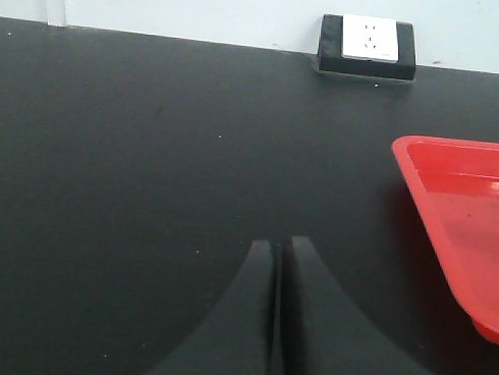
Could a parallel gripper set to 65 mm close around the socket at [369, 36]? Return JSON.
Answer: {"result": false}
